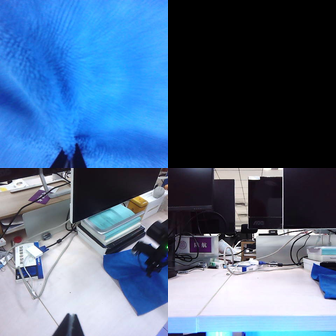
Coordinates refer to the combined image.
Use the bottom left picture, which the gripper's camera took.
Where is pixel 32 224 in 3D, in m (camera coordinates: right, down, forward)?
(-0.218, -0.118, 0.683)

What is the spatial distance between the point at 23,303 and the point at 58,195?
1.679 ft

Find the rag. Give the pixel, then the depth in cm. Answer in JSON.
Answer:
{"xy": [145, 281], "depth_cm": 64.6}

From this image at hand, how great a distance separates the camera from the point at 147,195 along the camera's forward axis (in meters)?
0.907

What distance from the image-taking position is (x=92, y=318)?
0.528 m

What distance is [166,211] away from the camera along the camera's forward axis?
104.7cm

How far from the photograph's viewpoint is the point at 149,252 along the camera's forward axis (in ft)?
1.915

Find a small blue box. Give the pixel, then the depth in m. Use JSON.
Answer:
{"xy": [27, 263], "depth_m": 0.639}

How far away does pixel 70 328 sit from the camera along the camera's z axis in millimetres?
92

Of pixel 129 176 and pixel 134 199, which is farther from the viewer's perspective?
pixel 134 199

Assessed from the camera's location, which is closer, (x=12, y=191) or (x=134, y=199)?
(x=12, y=191)

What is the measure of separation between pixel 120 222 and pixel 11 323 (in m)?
0.581

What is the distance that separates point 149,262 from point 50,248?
1.408ft

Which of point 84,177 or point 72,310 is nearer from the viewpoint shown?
point 84,177

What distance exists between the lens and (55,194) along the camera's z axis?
76.6 cm

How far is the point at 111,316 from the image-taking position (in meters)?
0.539

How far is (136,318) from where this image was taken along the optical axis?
1.775 ft

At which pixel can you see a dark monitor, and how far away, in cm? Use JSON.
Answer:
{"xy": [112, 187], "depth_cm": 59.9}

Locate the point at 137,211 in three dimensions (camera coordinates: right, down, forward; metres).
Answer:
(0.291, -0.219, 0.857)

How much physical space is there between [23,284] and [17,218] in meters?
0.290
